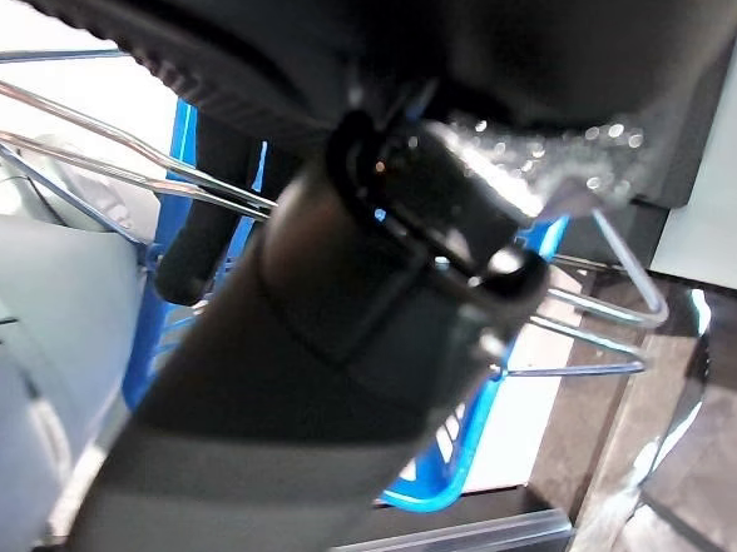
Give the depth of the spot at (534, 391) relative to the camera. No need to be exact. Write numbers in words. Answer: eight hundred fifty-four millimetres
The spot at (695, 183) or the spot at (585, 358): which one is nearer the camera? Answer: the spot at (695, 183)
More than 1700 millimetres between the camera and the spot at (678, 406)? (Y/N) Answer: N
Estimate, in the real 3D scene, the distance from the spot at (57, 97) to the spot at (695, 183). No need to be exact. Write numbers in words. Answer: nine hundred thirty-two millimetres
